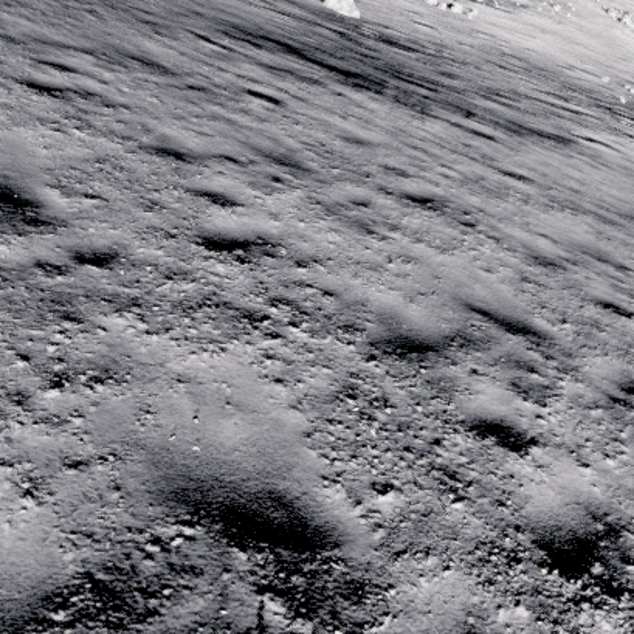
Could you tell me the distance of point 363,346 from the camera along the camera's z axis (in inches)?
186

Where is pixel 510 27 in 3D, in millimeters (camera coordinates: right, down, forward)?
(14155, -21349, 37028)

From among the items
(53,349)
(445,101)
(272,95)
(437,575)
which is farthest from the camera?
(445,101)

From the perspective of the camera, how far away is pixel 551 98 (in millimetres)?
23125

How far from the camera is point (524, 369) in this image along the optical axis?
5.32m

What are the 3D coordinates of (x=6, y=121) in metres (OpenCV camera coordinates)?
(-3.74, -2.35, 5.82)

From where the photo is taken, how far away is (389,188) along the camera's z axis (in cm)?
818

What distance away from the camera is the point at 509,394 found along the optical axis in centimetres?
488

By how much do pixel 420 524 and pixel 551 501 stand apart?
4.17 ft

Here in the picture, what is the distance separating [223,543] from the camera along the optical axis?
2874 mm

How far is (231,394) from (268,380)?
36 centimetres

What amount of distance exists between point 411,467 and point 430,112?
478 inches

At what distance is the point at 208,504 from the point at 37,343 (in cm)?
172

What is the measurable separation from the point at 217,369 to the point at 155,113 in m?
5.27

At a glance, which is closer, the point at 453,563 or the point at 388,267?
the point at 453,563

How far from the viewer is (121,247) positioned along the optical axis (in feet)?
15.3

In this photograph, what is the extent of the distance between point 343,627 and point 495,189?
905 cm

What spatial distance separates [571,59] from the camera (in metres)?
34.7

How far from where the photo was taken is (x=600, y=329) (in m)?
6.65

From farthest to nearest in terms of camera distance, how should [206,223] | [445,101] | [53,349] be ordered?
[445,101]
[206,223]
[53,349]

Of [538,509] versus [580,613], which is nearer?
[580,613]

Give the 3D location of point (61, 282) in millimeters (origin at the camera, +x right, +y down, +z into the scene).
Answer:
(-2138, -286, 4049)

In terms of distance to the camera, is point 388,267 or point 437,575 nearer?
point 437,575
